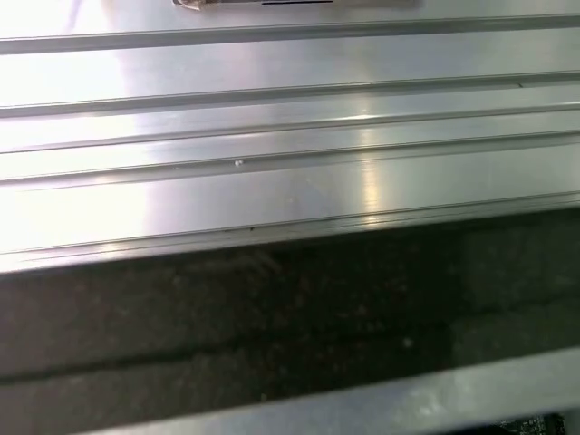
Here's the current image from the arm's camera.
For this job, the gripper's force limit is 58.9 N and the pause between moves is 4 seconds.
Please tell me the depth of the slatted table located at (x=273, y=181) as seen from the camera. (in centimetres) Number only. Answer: 20.6
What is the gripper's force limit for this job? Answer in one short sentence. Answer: The gripper's force limit is 58.9 N.
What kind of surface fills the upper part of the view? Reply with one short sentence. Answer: It is a shiny, silver metal surface with long parallel grooves.
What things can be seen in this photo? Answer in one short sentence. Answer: A grooved silver metal surface, a dark band beside it, a grey strip near the bottom, and part of a brownish object at the top edge.
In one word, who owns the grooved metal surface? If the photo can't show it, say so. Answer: Unknown
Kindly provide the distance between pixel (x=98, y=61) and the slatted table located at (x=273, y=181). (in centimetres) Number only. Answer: 12.0
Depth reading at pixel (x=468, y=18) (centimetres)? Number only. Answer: 22.6
